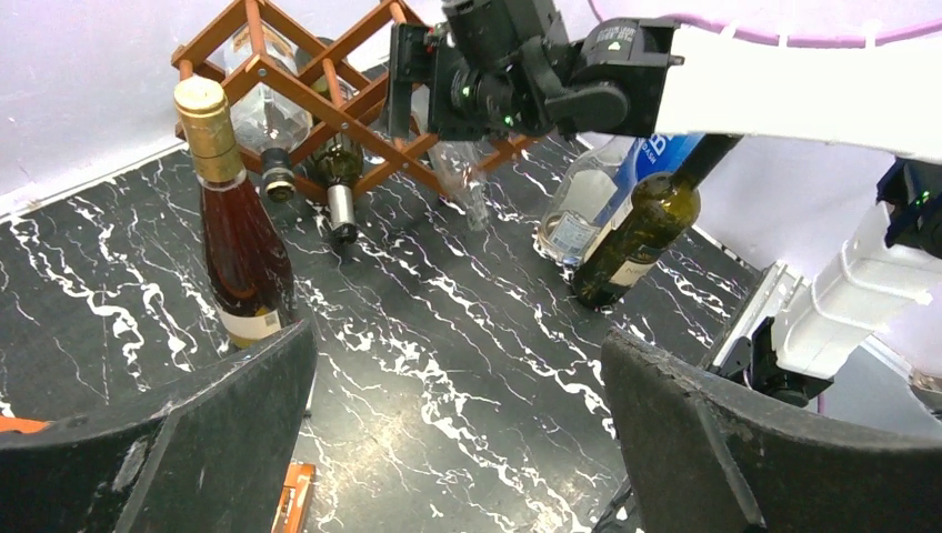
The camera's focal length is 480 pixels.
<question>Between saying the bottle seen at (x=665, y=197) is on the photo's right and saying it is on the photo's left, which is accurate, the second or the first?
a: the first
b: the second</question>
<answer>a: the first</answer>
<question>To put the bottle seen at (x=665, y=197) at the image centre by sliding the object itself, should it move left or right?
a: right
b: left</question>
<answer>b: left</answer>
